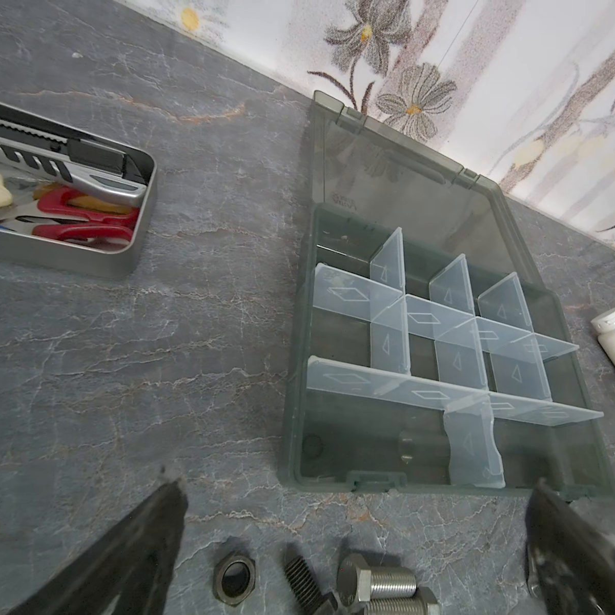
What left/right and up/down correction puts the black nut dead ahead of the jaws? [mm] Answer: Left by 64 millimetres, down by 123 millimetres
Along the tool's pointing axis, how far past the tip is the dark grey organizer box located at (357, 445)? [mm] Answer: About 123 millimetres
teleop check: sideways distance from claw to the dark grey organizer box located at (357, 445)? [mm] Answer: Right by 6 millimetres
